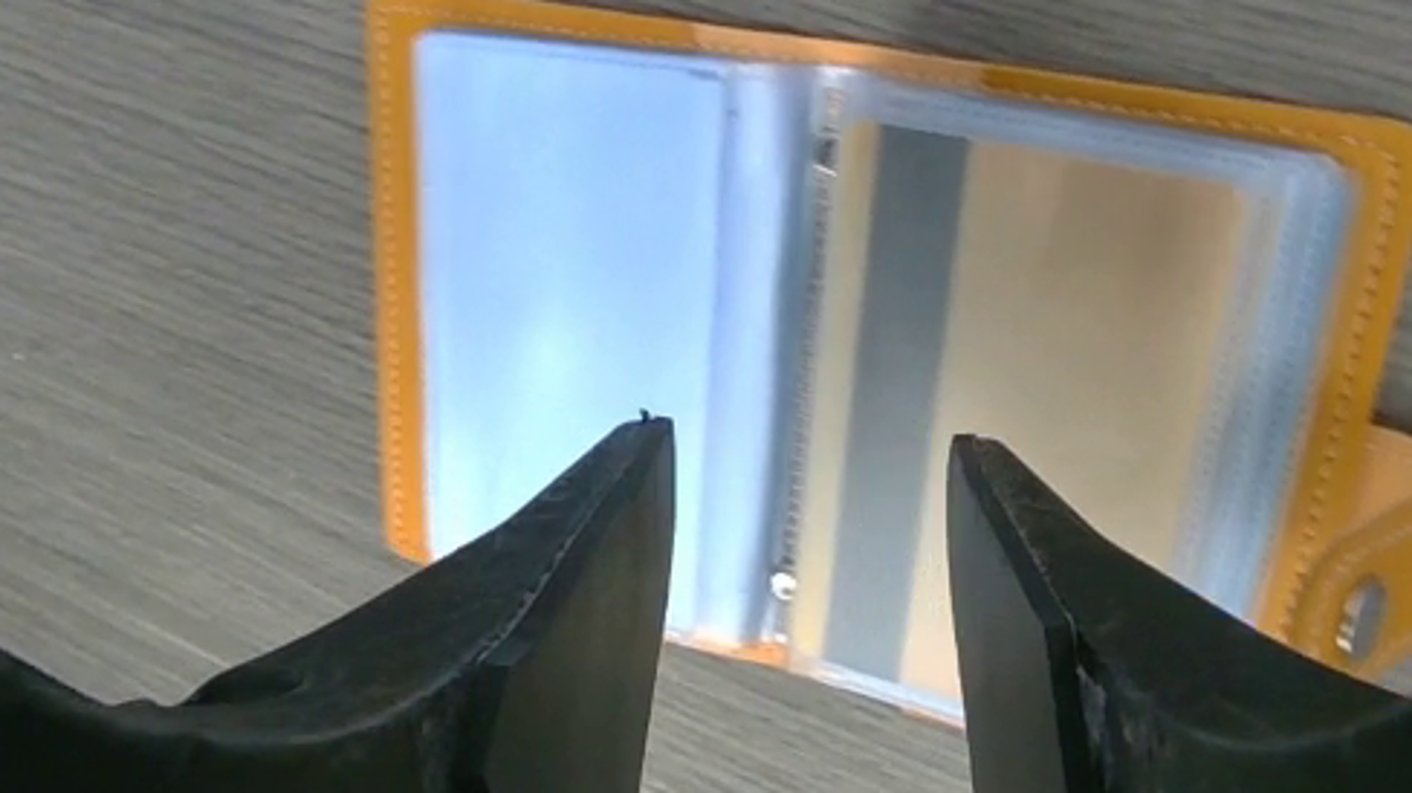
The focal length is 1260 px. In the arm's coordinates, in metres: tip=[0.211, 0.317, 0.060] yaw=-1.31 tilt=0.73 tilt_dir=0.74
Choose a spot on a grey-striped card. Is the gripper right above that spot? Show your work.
Grey-striped card: pixel (1037, 351)
Where the gripper would land: (899, 380)
Error right in the picture ≈ 0.020 m
Error up in the picture ≈ 0.006 m
Picture right, in the arm's axes = (cos(yaw), sin(yaw)) = (cos(-1.31), sin(-1.31)) = (0.258, -0.966)
Picture up, in the arm's axes = (-sin(yaw), cos(yaw)) = (0.966, 0.258)
Move = error right × picture right + error up × picture up = 0.020 × (0.258, -0.966) + 0.006 × (0.966, 0.258) = (0.011, -0.018) m
New position = tip + move = (0.211, 0.317) + (0.011, -0.018) = (0.222, 0.299) m
Length of the move = √(0.011² + (-0.018)²) = 0.021 m
Lined up (within 0.02 m)? 0.021 ≥ 0.02, so no
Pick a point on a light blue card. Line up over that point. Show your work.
Light blue card: pixel (562, 276)
Where the gripper would land: (899, 380)
Error right in the picture ≈ -0.056 m
Error up in the picture ≈ 0.011 m
Picture right, in the arm's axes = (cos(yaw), sin(yaw)) = (cos(-1.31), sin(-1.31)) = (0.258, -0.966)
Picture up, in the arm's axes = (-sin(yaw), cos(yaw)) = (0.966, 0.258)
Move = error right × picture right + error up × picture up = -0.056 × (0.258, -0.966) + 0.011 × (0.966, 0.258) = (-0.004, 0.057) m
New position = tip + move = (0.211, 0.317) + (-0.004, 0.057) = (0.207, 0.374) m
Length of the move = √((-0.004)² + 0.057²) = 0.057 m
Lined up already (within 0.02 m)? 0.057 ≥ 0.02, so no
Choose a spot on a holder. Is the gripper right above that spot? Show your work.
Holder: pixel (1384, 290)
Where the gripper would land: (899, 380)
Error right in the picture ≈ 0.064 m
Error up in the picture ≈ 0.017 m
Picture right, in the arm's axes = (cos(yaw), sin(yaw)) = (cos(-1.31), sin(-1.31)) = (0.258, -0.966)
Picture up, in the arm's axes = (-sin(yaw), cos(yaw)) = (0.966, 0.258)
Move = error right × picture right + error up × picture up = 0.064 × (0.258, -0.966) + 0.017 × (0.966, 0.258) = (0.033, -0.057) m
New position = tip + move = (0.211, 0.317) + (0.033, -0.057) = (0.244, 0.260) m
Length of the move = √(0.033² + (-0.057)²) = 0.066 m
Lined up (within 0.02 m)? 0.066 ≥ 0.02, so no
